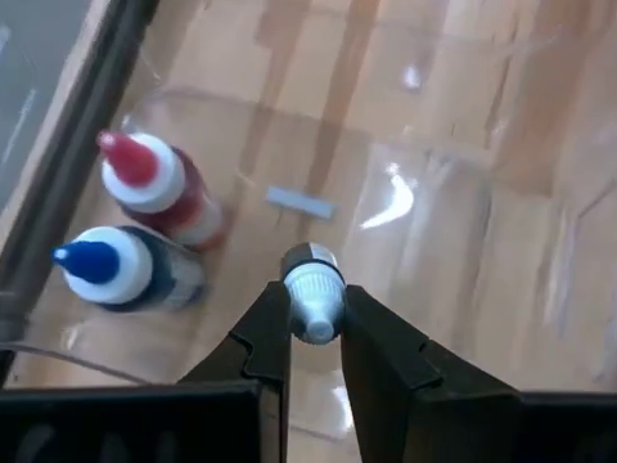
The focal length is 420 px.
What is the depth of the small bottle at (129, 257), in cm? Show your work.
Real size ≈ 3.1 cm
Endpoints: (129, 226), (129, 310)
Size in the image = 310 - 226 = 84 px
Distance = focal length · real size / size in the image = 420 · 3.1 / 84 = 15.5 cm
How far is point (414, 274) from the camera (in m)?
0.243
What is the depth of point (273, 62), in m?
0.268
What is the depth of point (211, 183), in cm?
25.5
